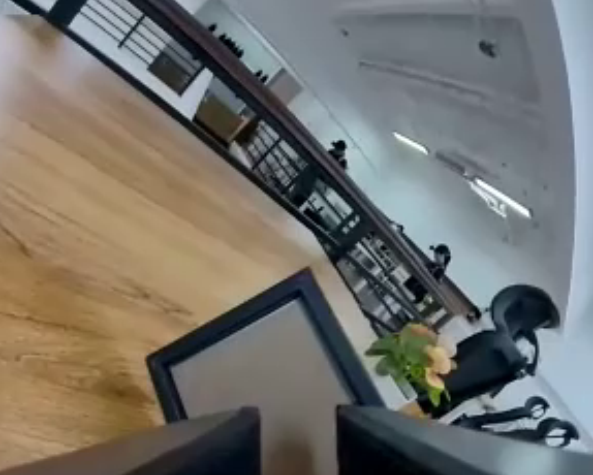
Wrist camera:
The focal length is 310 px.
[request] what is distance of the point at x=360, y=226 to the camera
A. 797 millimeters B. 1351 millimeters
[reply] B
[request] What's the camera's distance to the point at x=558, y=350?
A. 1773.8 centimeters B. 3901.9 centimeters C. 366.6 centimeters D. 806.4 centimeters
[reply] C
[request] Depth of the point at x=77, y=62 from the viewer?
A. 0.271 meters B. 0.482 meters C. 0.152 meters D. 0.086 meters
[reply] B
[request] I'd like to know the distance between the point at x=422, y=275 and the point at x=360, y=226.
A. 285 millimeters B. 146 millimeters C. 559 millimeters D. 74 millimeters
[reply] C
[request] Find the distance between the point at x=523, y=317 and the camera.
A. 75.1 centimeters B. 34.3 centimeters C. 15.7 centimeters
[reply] A
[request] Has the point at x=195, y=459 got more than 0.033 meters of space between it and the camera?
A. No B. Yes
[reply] B
